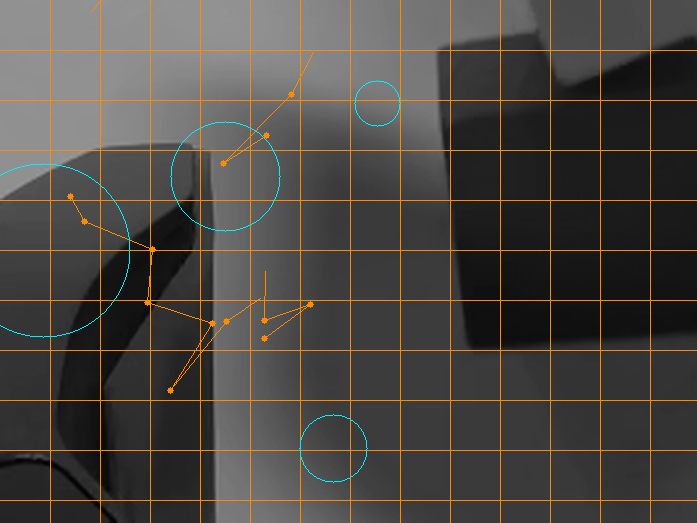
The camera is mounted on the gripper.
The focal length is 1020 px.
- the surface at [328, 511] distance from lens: 9.5 inches
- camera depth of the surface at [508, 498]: 9.3 inches
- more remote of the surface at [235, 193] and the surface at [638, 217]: The surface at [235, 193]
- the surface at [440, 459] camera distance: 9.1 inches
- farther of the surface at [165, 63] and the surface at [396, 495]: The surface at [396, 495]
